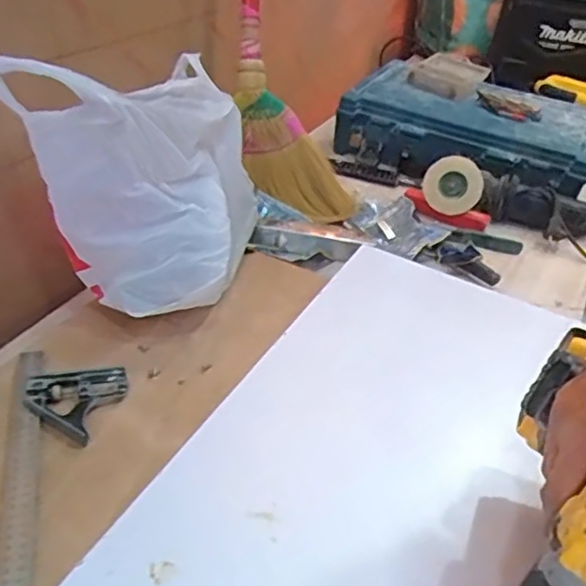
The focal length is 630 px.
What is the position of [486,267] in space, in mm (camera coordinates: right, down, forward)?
(297, -38, 971)

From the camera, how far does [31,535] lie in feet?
1.739

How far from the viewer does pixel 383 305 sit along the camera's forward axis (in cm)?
88.3

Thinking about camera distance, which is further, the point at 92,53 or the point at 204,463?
the point at 92,53

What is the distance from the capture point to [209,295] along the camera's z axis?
75.6 cm

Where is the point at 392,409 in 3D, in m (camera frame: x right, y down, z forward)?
(0.121, 0.142, 0.766)

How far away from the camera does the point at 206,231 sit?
28.60 inches

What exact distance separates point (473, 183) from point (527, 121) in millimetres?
272

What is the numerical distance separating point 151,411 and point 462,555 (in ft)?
1.100

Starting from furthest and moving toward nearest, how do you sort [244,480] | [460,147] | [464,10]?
[464,10] → [460,147] → [244,480]

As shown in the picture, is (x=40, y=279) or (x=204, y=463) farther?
(x=40, y=279)

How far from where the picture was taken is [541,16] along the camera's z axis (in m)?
1.586

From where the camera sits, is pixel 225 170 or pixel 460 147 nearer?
pixel 225 170

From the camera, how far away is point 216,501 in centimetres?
56.1

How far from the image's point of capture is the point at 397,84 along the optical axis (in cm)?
131.6

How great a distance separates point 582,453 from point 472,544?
197 millimetres

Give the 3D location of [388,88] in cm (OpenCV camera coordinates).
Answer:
(19.6, -42.0, 129.9)

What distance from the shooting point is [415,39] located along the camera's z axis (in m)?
1.880

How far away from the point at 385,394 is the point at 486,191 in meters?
0.475

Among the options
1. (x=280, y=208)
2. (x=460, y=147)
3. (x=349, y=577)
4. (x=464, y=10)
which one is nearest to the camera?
(x=349, y=577)

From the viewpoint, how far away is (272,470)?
604 mm

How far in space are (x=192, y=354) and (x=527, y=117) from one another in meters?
0.884

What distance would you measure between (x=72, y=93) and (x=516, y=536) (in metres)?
0.596
